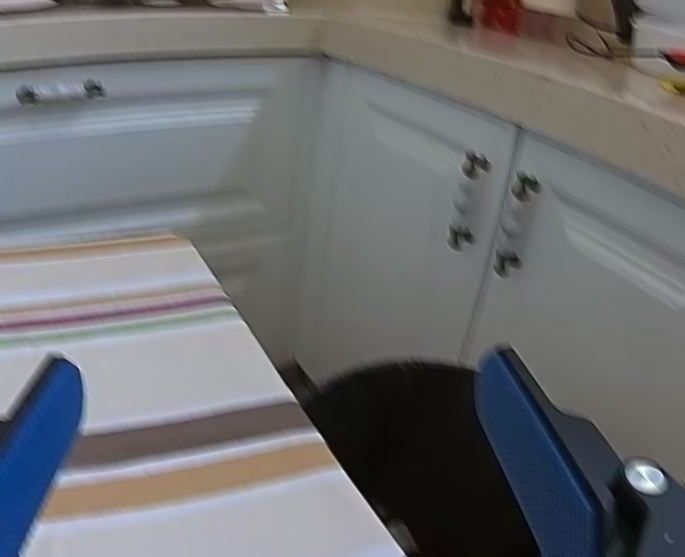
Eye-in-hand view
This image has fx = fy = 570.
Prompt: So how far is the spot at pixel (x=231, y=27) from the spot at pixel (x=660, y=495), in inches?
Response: 31.4 inches.

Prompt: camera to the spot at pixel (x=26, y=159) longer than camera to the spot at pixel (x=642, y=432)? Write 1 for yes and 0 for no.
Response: 1

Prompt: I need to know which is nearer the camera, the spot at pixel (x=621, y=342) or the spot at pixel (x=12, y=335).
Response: The spot at pixel (x=12, y=335).

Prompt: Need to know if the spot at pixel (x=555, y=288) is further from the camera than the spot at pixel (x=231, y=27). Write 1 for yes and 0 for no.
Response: 0

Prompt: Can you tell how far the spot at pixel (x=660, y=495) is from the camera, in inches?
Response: 3.0 inches.

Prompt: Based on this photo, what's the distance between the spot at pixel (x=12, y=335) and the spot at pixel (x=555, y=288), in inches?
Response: 20.7 inches.

